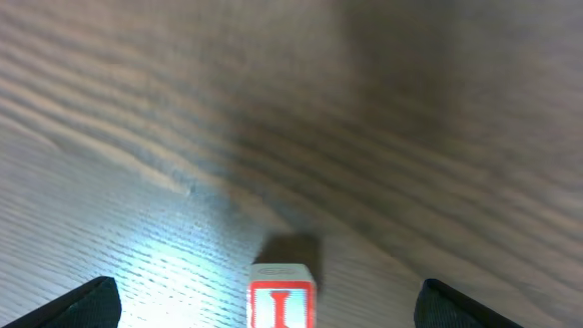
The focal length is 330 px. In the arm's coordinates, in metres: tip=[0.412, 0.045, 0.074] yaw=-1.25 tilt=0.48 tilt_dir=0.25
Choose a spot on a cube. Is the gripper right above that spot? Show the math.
Cube: at (280, 292)
Spot straight below the gripper: (257, 246)
Error right in the image ≈ 0.010 m
Error up in the image ≈ -0.015 m
Image right, in the arm's axes = (cos(yaw), sin(yaw)) = (cos(-1.25), sin(-1.25)) = (0.315, -0.949)
Image up, in the arm's axes = (-sin(yaw), cos(yaw)) = (0.949, 0.315)
Move = error right × image right + error up × image up = 0.010 × (0.315, -0.949) + (-0.015) × (0.949, 0.315) = (-0.011, -0.014) m
Target = tip + move = (0.412, 0.045) + (-0.011, -0.014) = (0.401, 0.031) m
Distance to move = √((-0.011)² + (-0.014)²) = 0.018 m
Lined up (within 0.02 m)? 0.018 < 0.02, so yes
